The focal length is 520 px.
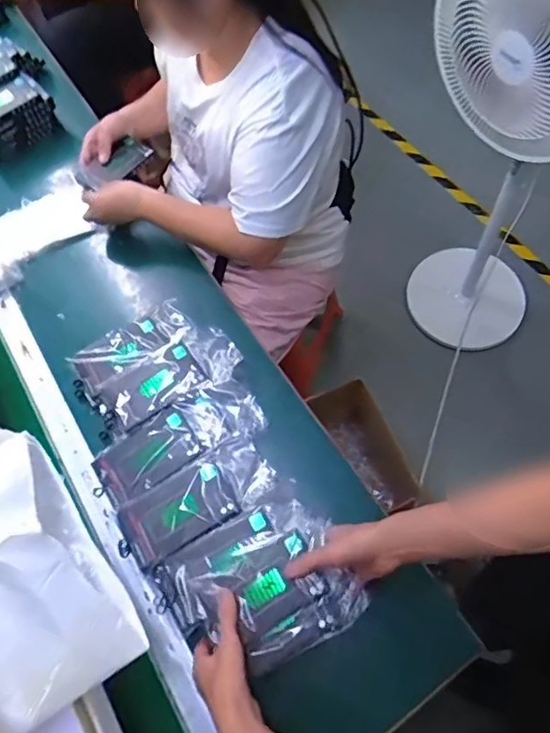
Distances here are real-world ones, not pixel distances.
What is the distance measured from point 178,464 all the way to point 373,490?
30.56 inches

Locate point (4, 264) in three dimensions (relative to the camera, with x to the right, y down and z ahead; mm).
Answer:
(-447, -170, 865)

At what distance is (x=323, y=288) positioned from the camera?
3.563ft

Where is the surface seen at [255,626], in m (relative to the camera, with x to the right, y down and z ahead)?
(-0.021, 0.283, 0.581)

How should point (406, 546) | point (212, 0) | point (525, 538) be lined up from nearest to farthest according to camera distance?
1. point (525, 538)
2. point (406, 546)
3. point (212, 0)

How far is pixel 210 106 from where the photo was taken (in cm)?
80.7

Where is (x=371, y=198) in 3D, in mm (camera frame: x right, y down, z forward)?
(355, -618, 1847)

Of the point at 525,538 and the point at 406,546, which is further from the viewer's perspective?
the point at 406,546

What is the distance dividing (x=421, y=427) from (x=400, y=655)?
916 mm

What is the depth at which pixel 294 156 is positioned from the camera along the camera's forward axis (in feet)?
2.547

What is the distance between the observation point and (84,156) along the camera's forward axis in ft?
3.024

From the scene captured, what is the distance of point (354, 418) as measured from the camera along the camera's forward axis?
1330 mm

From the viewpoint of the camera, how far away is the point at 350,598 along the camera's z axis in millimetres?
604

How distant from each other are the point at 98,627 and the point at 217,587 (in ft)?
0.687

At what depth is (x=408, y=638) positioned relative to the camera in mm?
795

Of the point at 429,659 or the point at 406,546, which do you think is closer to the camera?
the point at 406,546

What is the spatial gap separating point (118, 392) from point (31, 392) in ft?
0.548

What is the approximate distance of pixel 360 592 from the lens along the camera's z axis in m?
0.607

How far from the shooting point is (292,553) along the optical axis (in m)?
0.610

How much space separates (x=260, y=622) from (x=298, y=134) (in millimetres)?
657

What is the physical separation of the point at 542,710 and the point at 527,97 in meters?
0.849

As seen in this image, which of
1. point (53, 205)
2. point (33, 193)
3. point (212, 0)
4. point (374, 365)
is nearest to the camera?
point (212, 0)

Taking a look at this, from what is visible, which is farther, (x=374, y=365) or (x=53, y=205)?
(x=374, y=365)
